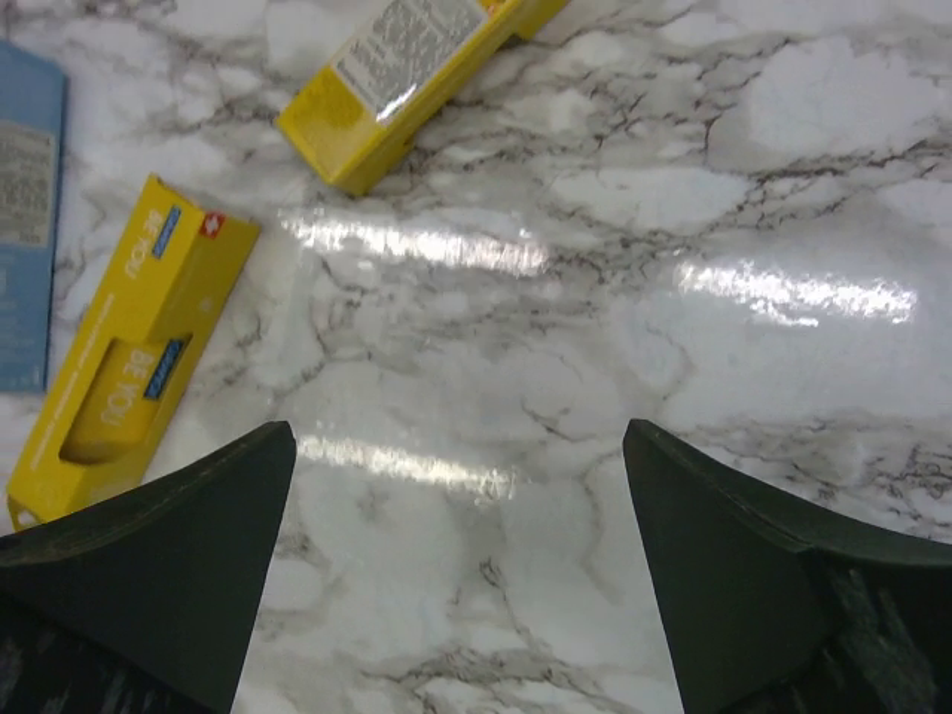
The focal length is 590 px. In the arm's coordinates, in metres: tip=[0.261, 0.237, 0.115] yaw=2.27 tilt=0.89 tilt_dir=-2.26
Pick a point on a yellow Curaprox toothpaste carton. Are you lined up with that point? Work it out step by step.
Yellow Curaprox toothpaste carton: pixel (176, 264)
Where the gripper would land if lowered straight down: (518, 407)
Gap right in the image ≈ -0.132 m
Gap up in the image ≈ 0.060 m
Image right, in the arm's axes = (cos(yaw), sin(yaw)) = (cos(2.27), sin(2.27)) = (-0.644, 0.765)
Image up, in the arm's axes = (-sin(yaw), cos(yaw)) = (-0.765, -0.644)
Move = gap right × image right + gap up × image up = -0.132 × (-0.644, 0.765) + 0.060 × (-0.765, -0.644) = (0.039, -0.140) m
Goal = tip + move = (0.261, 0.237) + (0.039, -0.140) = (0.300, 0.097) m
Distance to move = √(0.039² + (-0.140)²) = 0.145 m
Lined up (within 0.02 m)? 0.145 ≥ 0.02, so no
